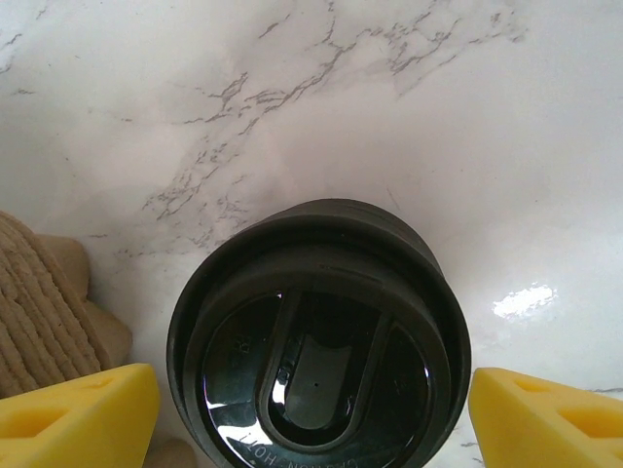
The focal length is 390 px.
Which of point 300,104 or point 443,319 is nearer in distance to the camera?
point 443,319

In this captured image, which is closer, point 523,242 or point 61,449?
point 61,449

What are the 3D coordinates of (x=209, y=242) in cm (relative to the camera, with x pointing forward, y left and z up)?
(16.5, 4.4, -0.2)

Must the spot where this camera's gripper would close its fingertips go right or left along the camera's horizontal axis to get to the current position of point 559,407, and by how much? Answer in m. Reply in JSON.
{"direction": "right", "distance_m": 0.045}

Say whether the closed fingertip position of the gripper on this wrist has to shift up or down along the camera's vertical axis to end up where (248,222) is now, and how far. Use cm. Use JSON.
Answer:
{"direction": "up", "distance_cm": 4.1}

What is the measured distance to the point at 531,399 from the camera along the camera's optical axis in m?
0.07

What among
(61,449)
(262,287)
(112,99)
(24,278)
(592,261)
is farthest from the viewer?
(112,99)

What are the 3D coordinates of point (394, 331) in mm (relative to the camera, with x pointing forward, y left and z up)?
(97, -21, -24)

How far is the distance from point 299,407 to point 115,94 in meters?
0.14

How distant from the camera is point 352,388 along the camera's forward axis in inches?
3.91

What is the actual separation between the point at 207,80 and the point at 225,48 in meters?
0.01

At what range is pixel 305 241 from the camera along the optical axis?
0.11m

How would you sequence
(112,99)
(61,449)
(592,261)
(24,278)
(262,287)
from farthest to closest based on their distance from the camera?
(112,99) > (592,261) > (24,278) > (262,287) > (61,449)

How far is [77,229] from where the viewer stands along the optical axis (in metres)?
0.18

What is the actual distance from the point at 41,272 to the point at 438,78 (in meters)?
0.15

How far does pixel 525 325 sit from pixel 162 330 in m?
0.15

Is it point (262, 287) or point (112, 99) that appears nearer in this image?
point (262, 287)

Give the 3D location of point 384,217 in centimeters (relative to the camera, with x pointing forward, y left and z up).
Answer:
(13.8, -2.6, 0.7)

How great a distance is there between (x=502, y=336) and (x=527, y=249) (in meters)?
0.04

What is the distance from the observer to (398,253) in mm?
107

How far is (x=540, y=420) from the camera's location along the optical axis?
0.217ft

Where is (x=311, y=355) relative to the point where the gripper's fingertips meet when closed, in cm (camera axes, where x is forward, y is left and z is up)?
(0.6, 0.0, 0.5)

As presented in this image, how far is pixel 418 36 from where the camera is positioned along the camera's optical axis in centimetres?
13.6

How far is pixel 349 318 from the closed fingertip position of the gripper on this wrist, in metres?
0.02

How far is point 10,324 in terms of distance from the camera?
109 millimetres

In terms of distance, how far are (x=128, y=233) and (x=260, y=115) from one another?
80 millimetres

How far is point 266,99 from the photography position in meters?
0.15
